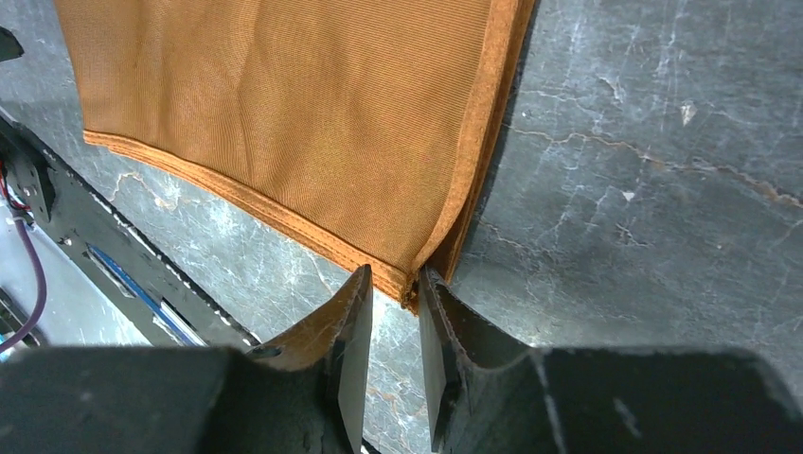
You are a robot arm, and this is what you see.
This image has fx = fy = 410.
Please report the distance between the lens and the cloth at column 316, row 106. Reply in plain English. 0.160 m, roughly.
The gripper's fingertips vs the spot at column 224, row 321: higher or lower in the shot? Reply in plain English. The gripper's fingertips are higher in the shot.
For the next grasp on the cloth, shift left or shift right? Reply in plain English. My answer: left.
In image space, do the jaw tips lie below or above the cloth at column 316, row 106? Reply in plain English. In the picture, the jaw tips are below the cloth at column 316, row 106.
